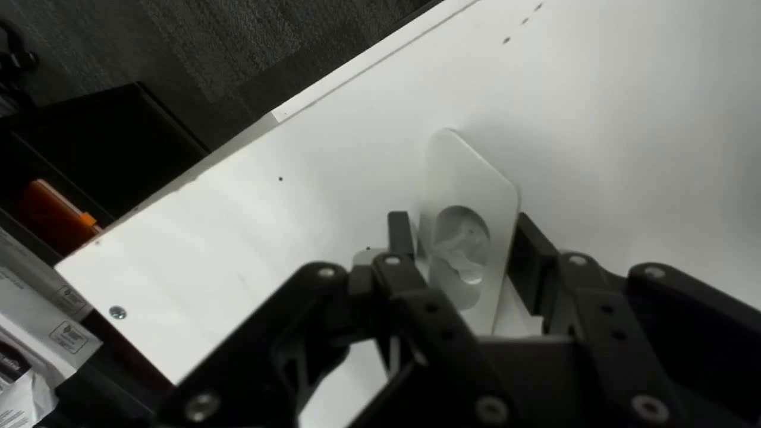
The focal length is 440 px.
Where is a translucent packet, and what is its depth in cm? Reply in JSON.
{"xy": [475, 173], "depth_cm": 15.9}
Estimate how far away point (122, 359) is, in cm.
115.1
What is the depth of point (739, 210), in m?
0.16
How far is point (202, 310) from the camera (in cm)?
19.7
